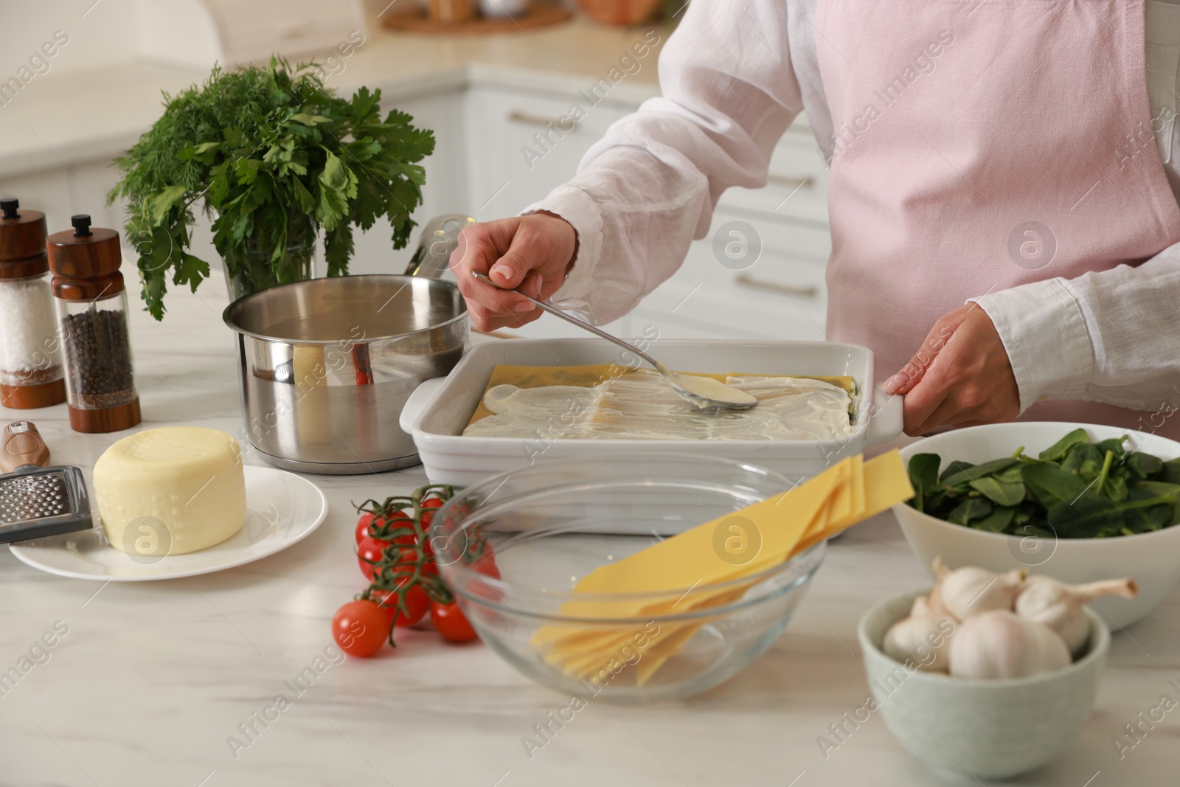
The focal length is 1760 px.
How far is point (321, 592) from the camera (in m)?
1.06
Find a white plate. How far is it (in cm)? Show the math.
Location: (255, 541)
Edge pixels: (29, 564), (326, 507)
Apparent size = √((326 - 29)² + (564 - 507)²) = 302 px
Physical size ≈ 18.8 cm
Depth = focal length × physical size / apparent size = 1760 × 18.8 / 302 = 109.6 cm
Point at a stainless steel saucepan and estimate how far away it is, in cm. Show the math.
Location: (346, 361)
Edge pixels: (249, 439), (469, 222)
Apparent size = √((469 - 249)² + (439 - 222)²) = 309 px
Physical size ≈ 20.9 cm
Depth = focal length × physical size / apparent size = 1760 × 20.9 / 309 = 119.0 cm
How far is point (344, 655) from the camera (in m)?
1.00
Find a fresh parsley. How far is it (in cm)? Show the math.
Location: (265, 173)
Edge pixels: (108, 200), (434, 138)
Apparent size = √((434 - 108)² + (200 - 138)²) = 332 px
Physical size ≈ 24.6 cm
Depth = focal length × physical size / apparent size = 1760 × 24.6 / 332 = 130.4 cm
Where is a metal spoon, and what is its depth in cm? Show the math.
Location: (660, 367)
Edge pixels: (473, 271), (749, 407)
Apparent size = √((749 - 473)² + (407 - 271)²) = 308 px
Physical size ≈ 20.8 cm
Depth = focal length × physical size / apparent size = 1760 × 20.8 / 308 = 118.9 cm
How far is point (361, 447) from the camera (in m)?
1.19
